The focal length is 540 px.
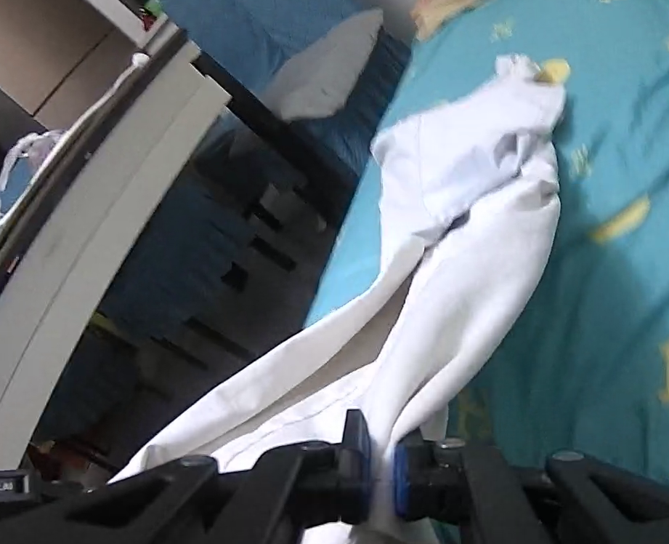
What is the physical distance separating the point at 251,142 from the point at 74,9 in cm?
128.5

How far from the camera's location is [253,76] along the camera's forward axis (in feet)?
6.089

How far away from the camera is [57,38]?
1832 millimetres

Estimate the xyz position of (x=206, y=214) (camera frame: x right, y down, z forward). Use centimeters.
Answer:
(-36.2, -16.4, 149.9)

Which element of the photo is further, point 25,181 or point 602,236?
point 25,181

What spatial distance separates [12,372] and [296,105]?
83.2 cm

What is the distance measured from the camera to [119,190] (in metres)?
0.940

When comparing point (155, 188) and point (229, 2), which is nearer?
point (155, 188)

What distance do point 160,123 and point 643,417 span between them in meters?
0.975

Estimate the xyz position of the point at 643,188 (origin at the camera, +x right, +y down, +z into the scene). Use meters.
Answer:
(0.265, -0.075, 0.409)

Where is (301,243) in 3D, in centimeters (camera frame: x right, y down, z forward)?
(-11.0, -9.4, 177.2)

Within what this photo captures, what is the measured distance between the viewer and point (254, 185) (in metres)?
1.764

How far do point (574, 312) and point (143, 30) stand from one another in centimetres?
219.2

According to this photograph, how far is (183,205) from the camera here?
1457 mm

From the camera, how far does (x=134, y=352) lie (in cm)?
197.1

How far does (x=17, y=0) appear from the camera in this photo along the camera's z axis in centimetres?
171.1

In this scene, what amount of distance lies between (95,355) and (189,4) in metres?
1.270

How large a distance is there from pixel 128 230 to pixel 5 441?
43.7cm

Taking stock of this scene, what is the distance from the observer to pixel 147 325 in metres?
1.427

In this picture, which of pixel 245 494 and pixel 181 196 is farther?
pixel 181 196

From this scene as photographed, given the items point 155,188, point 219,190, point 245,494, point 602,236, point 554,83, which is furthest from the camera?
point 219,190

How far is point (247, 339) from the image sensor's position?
1.664m

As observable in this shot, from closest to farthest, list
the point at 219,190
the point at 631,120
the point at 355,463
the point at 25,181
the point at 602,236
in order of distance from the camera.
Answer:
the point at 355,463 < the point at 602,236 < the point at 631,120 < the point at 25,181 < the point at 219,190
